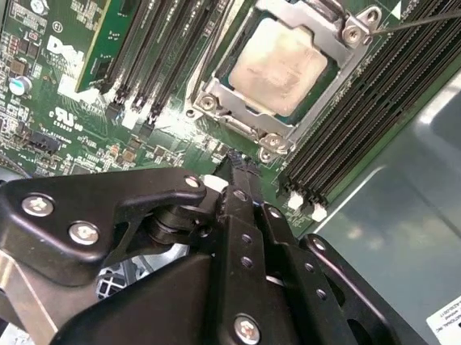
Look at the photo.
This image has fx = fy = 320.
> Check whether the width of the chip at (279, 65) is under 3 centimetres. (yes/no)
No
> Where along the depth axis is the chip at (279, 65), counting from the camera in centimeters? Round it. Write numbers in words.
Seventeen centimetres
